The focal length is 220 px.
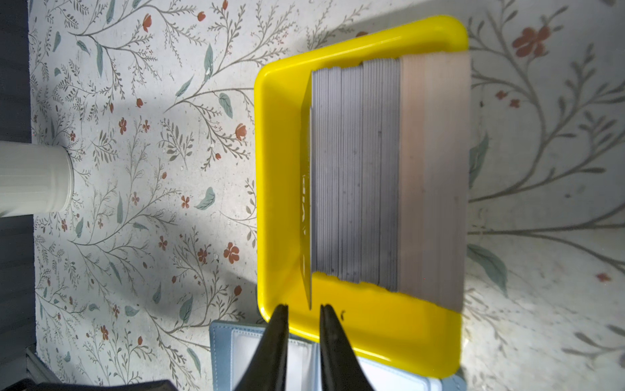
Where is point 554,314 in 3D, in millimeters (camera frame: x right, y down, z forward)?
(111, 50, 108)

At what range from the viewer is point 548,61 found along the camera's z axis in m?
0.10

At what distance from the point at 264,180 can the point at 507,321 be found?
0.14 m

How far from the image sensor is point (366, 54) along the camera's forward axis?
0.10 m

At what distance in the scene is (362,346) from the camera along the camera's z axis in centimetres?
10.5

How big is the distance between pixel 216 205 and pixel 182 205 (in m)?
0.04

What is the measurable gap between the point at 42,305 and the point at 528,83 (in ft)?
2.17

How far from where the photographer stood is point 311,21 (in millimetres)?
148

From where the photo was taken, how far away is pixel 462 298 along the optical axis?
0.08 meters

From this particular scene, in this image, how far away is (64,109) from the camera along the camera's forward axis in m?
0.31

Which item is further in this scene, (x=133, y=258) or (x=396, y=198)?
(x=133, y=258)

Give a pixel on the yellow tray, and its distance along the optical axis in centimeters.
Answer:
(282, 166), 13.2 centimeters

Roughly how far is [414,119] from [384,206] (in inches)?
1.27

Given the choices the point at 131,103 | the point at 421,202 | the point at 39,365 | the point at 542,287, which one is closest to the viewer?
the point at 421,202

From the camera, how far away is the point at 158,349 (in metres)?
0.24

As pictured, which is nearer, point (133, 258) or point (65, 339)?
point (133, 258)

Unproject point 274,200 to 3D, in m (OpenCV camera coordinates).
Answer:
(-0.022, 0.002, 0.128)

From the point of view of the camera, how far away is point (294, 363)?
0.498 ft
